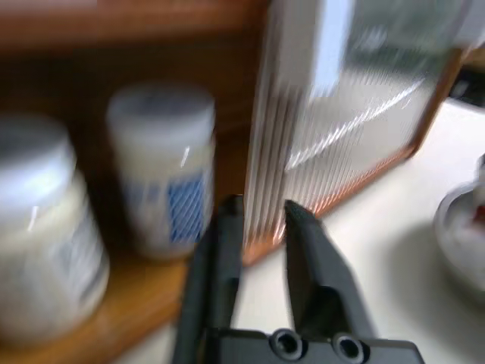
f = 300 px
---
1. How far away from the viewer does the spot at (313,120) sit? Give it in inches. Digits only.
6.0
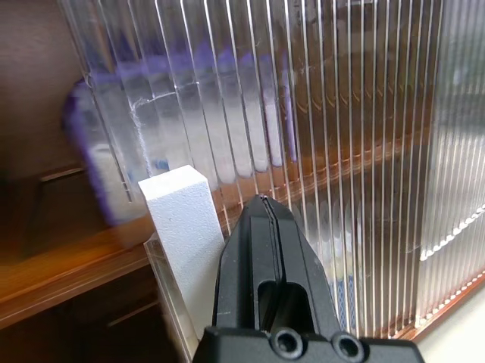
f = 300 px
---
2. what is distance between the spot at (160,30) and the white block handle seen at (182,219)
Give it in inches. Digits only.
3.5
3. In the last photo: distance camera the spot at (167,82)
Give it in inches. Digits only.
5.2
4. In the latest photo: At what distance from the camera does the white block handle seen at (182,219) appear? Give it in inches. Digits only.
3.4
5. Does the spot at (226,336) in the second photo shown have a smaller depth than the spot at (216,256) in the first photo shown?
yes
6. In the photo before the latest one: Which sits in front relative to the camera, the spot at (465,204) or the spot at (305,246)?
spot at (305,246)
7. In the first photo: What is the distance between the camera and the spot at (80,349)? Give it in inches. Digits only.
5.2
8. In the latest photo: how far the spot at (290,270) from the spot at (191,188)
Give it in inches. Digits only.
1.4
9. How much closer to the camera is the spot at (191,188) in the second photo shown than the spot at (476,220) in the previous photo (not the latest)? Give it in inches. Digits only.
5.2
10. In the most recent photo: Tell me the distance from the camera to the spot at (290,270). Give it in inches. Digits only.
2.7
